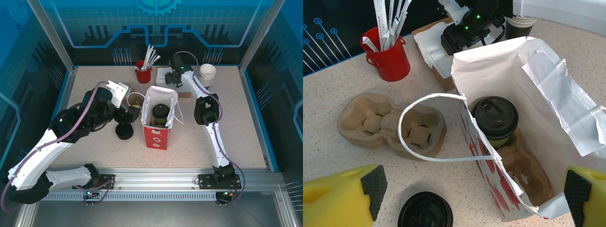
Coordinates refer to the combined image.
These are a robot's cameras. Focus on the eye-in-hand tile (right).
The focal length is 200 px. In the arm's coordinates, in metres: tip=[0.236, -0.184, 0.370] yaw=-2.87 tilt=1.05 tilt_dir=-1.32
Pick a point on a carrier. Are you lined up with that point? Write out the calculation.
Carrier: at (533, 170)
Where the gripper would land if it went straight down: (466, 220)
Offset right in the image ≈ 0.131 m
Offset up in the image ≈ 0.085 m
Image right, in the arm's axes = (cos(yaw), sin(yaw)) = (cos(-2.87), sin(-2.87)) = (-0.963, -0.268)
Image up, in the arm's axes = (-sin(yaw), cos(yaw)) = (0.268, -0.963)
Move = offset right * image right + offset up * image up = 0.131 * (-0.963, -0.268) + 0.085 * (0.268, -0.963) = (-0.103, -0.117) m
Goal = tip + move = (0.236, -0.184) + (-0.103, -0.117) = (0.133, -0.301) m
Distance to move = sqrt((-0.103)^2 + (-0.117)^2) = 0.156 m
Lined up (within 0.02 m)? 0.156 >= 0.02, so no
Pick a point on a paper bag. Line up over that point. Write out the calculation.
Paper bag: at (575, 111)
Where the gripper would land if it went straight down: (466, 220)
Offset right in the image ≈ 0.130 m
Offset up in the image ≈ 0.106 m
Image right, in the arm's axes = (cos(yaw), sin(yaw)) = (cos(-2.87), sin(-2.87)) = (-0.963, -0.268)
Image up, in the arm's axes = (-sin(yaw), cos(yaw)) = (0.268, -0.963)
Move = offset right * image right + offset up * image up = 0.130 * (-0.963, -0.268) + 0.106 * (0.268, -0.963) = (-0.097, -0.137) m
Goal = tip + move = (0.236, -0.184) + (-0.097, -0.137) = (0.139, -0.321) m
Distance to move = sqrt((-0.097)^2 + (-0.137)^2) = 0.168 m
Already lined up (within 0.02 m)? 0.168 >= 0.02, so no
